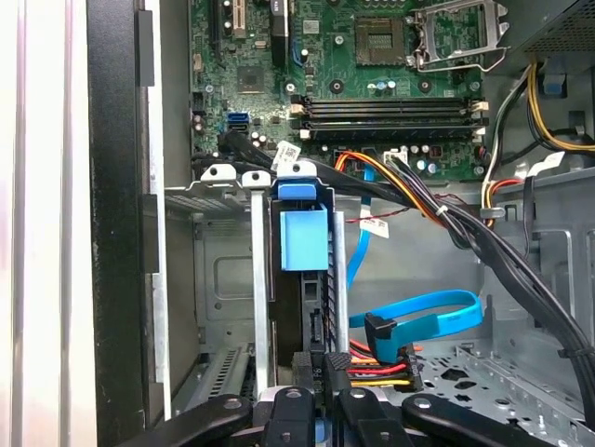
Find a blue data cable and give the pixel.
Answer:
[444, 323]

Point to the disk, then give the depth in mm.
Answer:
(303,237), 162 mm

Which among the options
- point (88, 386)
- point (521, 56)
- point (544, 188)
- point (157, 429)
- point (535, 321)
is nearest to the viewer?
point (157, 429)

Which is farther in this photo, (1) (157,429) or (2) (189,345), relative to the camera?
(2) (189,345)

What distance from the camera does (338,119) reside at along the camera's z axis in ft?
0.99

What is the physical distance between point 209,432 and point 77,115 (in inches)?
12.42

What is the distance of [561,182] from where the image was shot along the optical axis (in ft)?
0.74

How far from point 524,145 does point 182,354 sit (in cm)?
32.8

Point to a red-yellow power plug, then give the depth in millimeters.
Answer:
(414,370), 167 millimeters

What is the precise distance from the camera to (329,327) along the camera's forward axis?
0.17 m

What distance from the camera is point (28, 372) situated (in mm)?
310

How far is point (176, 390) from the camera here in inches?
8.76

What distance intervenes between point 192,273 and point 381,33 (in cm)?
25.5

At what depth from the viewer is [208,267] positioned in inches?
12.36

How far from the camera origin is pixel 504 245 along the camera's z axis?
23.4 cm

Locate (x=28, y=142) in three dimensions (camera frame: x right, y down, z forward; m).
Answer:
(-0.230, -0.073, 0.315)

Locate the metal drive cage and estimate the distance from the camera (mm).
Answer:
[259,279], 164 mm

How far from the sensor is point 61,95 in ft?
1.04

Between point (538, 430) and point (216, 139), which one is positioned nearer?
point (538, 430)

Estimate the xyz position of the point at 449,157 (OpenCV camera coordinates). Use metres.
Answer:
(0.130, -0.059, 0.310)

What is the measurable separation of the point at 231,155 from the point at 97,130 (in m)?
0.13
